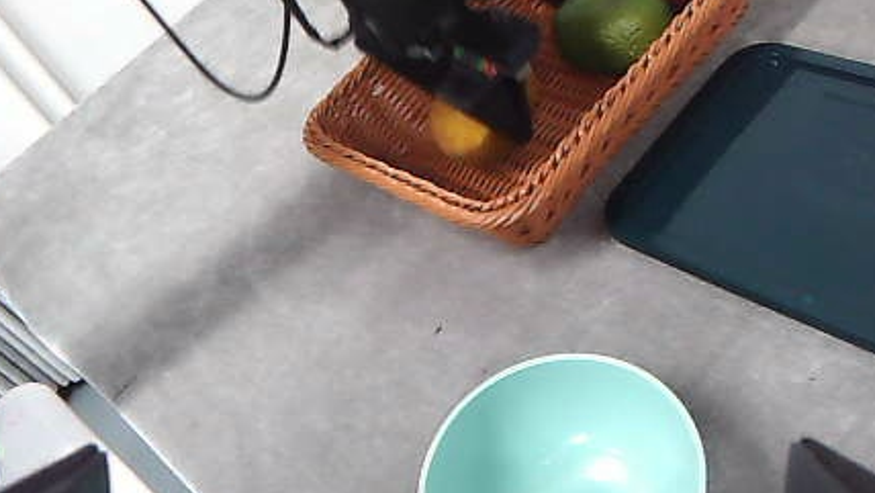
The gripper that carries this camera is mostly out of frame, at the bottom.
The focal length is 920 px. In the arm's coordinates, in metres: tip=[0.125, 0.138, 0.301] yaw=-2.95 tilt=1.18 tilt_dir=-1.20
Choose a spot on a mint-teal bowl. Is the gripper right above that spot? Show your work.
Mint-teal bowl: pixel (561, 485)
Where the gripper would land: below the picture
Offset right in the picture ≈ -0.055 m
Offset up in the picture ≈ 0.154 m
Picture right, in the arm's axes = (cos(yaw), sin(yaw)) = (cos(-2.95), sin(-2.95)) = (-0.982, -0.190)
Picture up, in the arm's axes = (-sin(yaw), cos(yaw)) = (0.190, -0.982)
Move = offset right * picture right + offset up * picture up = -0.055 * (-0.982, -0.190) + 0.154 * (0.190, -0.982) = (0.083, -0.141) m
Target = tip + move = (0.125, 0.138) + (0.083, -0.141) = (0.208, -0.003) m
Distance to move = sqrt(0.083^2 + (-0.141)^2) = 0.164 m
Lined up (within 0.02 m)? 0.164 >= 0.02, so no
